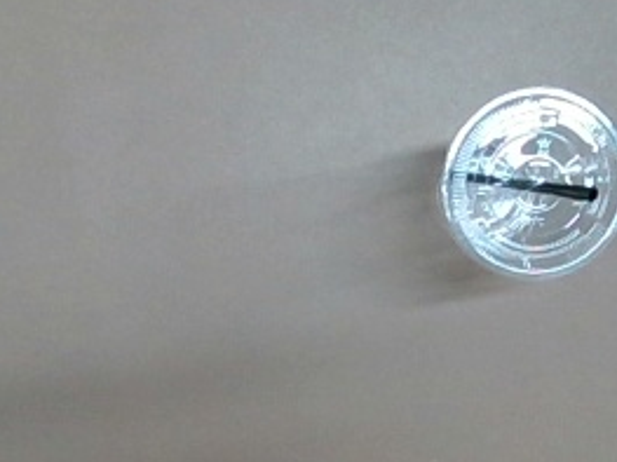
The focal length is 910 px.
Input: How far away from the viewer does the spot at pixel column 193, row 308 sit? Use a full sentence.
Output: The camera depth at the spot at pixel column 193, row 308 is 61.6 centimeters.
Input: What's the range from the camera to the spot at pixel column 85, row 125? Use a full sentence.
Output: From where the picture was taken, the spot at pixel column 85, row 125 is about 61.3 centimeters away.
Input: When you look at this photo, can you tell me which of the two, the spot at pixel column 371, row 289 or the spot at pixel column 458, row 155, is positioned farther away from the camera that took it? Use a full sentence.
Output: Ranking the spot at pixel column 371, row 289 and the spot at pixel column 458, row 155 by depth, the farther comes out as the spot at pixel column 371, row 289.
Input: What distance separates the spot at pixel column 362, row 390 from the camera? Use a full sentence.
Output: The range from the camera to the spot at pixel column 362, row 390 is 61.8 centimeters.
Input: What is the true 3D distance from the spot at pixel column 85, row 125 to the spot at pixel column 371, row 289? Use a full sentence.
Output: From the spot at pixel column 85, row 125 to the spot at pixel column 371, row 289 it is 21.9 centimeters.
